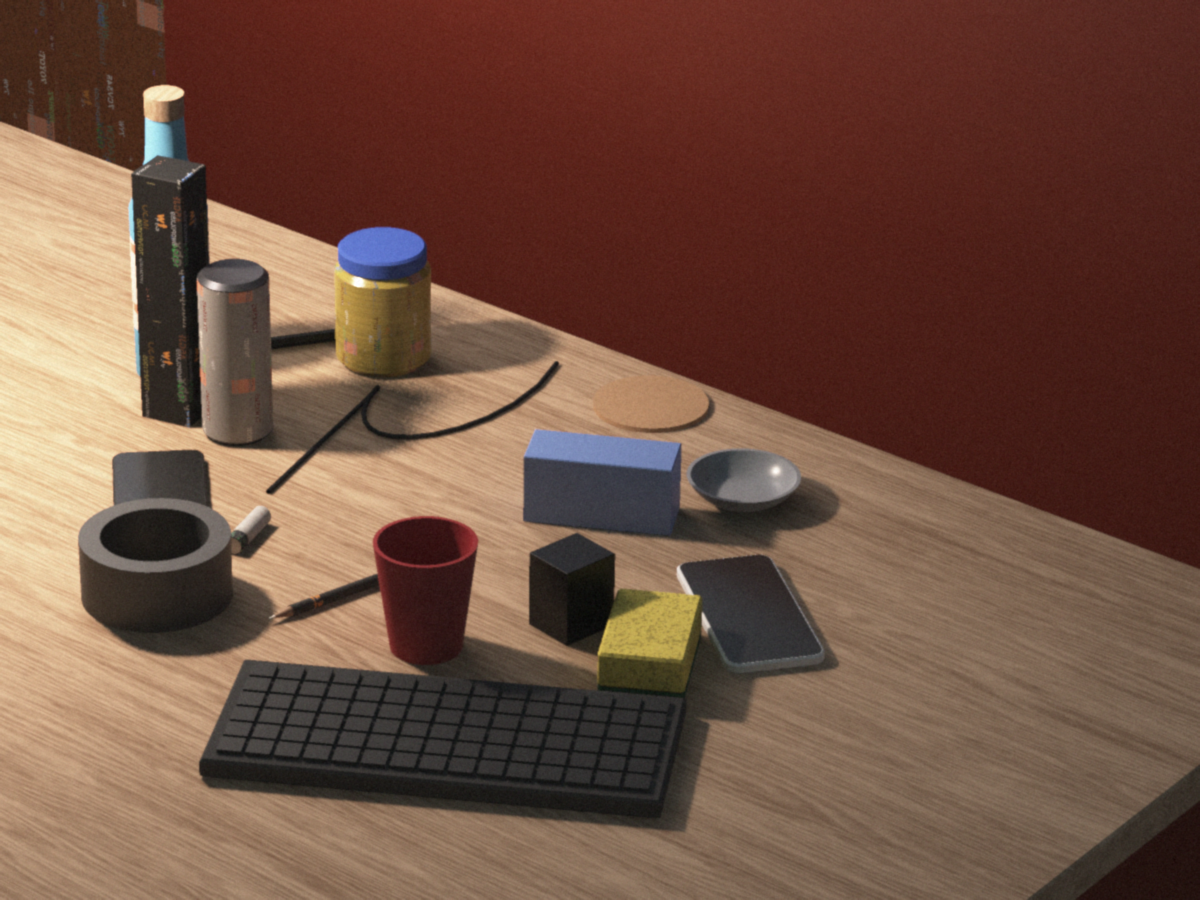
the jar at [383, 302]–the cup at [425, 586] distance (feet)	1.4
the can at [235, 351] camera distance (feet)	9.6
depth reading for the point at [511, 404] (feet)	9.9
